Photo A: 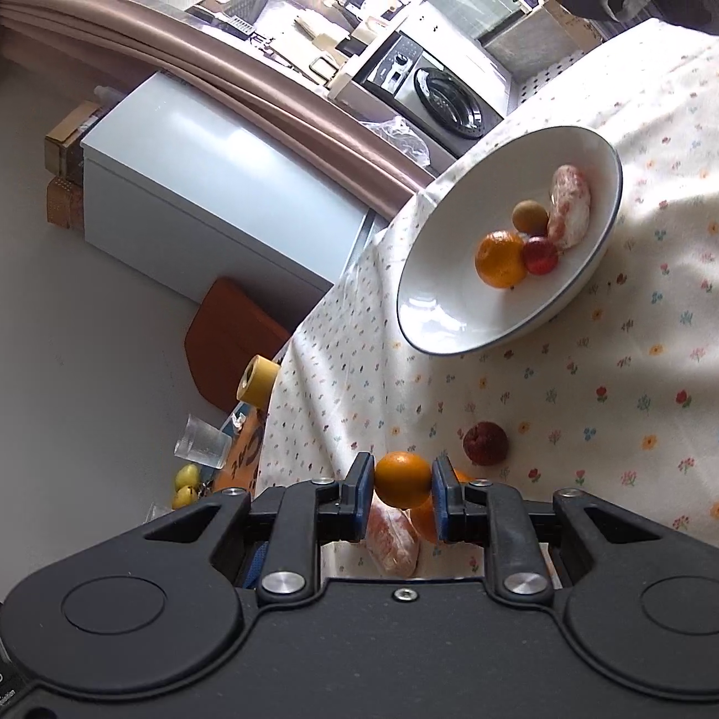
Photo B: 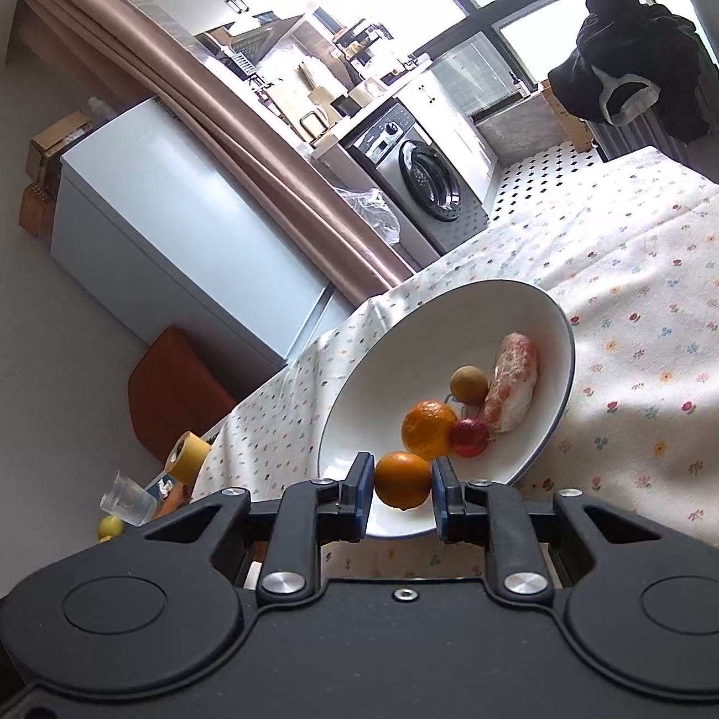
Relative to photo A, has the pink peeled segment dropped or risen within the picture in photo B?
dropped
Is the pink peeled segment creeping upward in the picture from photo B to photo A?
yes
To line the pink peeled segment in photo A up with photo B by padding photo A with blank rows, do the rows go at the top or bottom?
top
